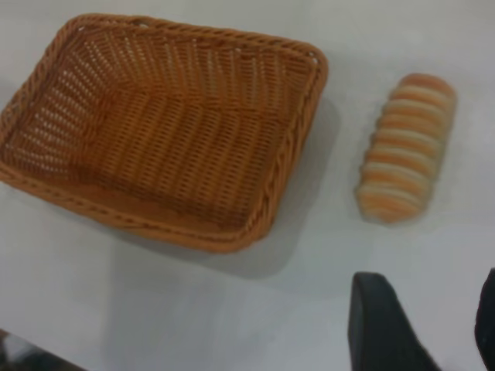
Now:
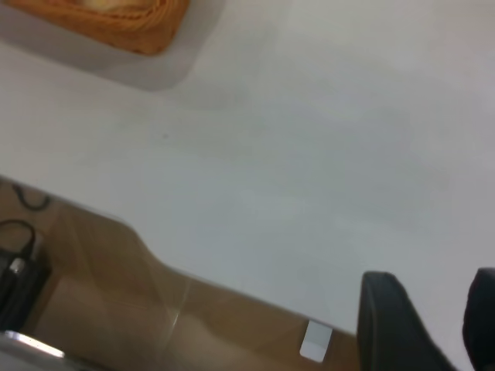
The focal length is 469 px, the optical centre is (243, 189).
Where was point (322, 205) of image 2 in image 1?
out of view
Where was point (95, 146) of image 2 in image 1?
[201, 345]
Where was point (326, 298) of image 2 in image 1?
out of view
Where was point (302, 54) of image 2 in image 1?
[418, 224]
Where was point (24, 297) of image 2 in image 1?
out of view
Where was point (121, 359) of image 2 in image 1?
out of view
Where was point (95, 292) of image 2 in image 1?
out of view
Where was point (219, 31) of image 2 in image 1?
[321, 204]
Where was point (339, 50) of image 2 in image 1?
[464, 216]
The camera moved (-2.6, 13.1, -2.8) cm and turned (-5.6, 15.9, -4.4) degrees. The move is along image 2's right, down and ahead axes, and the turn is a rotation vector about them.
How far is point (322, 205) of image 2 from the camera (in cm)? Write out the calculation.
Same point in image 1: out of view, so can't triangulate
Depth ≈ 42.8 cm
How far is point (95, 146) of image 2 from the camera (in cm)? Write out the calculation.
Same point in image 1: (201, 345)
Lens distortion: small
With the camera's turn undone = (201, 345) rotated by (5.6, -15.9, 4.4) degrees = (55, 295)
Shift in y = 295 − 146 = 149 px
Pixels from centre = 295 − 189 = 106 px
Depth = (focal length × move down − pixels from centre × move ahead) ÷ shift = (469 × 13.1 − 106 × (-2.8)) ÷ 149 = (6143.9 − (-296.8)) ÷ 149 = 6440.7 ÷ 149 = 43.2 cm
